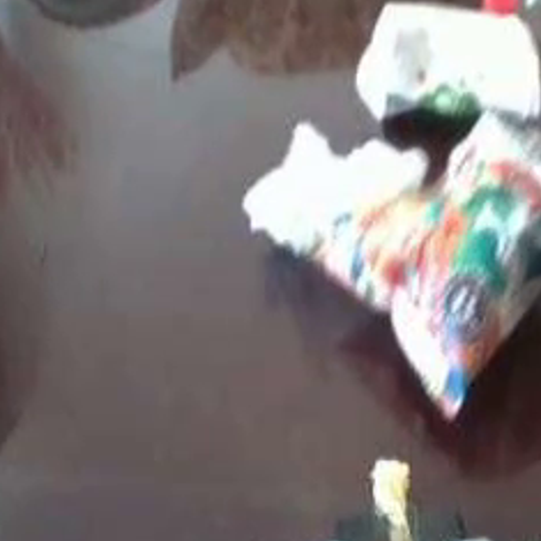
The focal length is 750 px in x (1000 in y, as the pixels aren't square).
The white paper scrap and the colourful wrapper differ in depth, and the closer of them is the colourful wrapper.
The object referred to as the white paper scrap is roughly 107 mm long.
